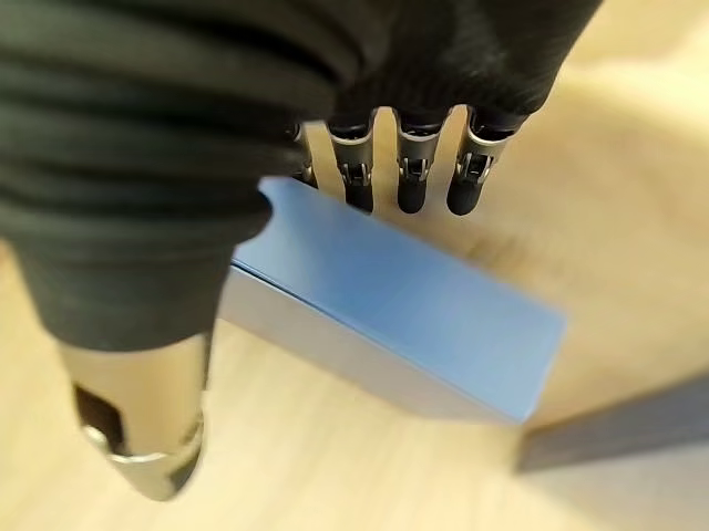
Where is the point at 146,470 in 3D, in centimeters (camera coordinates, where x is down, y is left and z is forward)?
(4.0, 4.1, 7.5)

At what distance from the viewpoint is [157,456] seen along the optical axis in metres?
0.07

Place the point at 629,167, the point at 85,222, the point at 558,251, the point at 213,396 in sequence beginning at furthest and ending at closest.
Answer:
the point at 213,396 → the point at 558,251 → the point at 629,167 → the point at 85,222

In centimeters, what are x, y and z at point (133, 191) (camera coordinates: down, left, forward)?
(-1.0, 2.2, 3.8)

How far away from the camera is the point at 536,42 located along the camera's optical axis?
0.216 ft

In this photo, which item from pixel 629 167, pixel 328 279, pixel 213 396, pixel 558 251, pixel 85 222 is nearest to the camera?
pixel 85 222

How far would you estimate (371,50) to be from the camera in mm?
61

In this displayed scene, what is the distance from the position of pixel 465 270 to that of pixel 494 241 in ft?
0.19

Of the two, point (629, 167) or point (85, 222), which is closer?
point (85, 222)

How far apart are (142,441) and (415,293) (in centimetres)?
9.1

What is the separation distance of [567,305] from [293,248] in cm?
14.6

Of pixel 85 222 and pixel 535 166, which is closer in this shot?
pixel 85 222

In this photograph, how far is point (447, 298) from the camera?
125mm

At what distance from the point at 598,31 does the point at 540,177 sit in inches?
2.17

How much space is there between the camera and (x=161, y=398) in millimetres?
62

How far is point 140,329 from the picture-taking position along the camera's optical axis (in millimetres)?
50

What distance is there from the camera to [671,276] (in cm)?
16.1

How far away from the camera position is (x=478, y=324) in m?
0.12

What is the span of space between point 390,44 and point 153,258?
5.7 centimetres

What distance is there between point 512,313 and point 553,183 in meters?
0.07

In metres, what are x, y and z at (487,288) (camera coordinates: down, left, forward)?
(0.002, -0.055, 0.128)

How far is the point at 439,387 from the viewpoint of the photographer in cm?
12.4

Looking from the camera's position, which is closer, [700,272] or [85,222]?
[85,222]
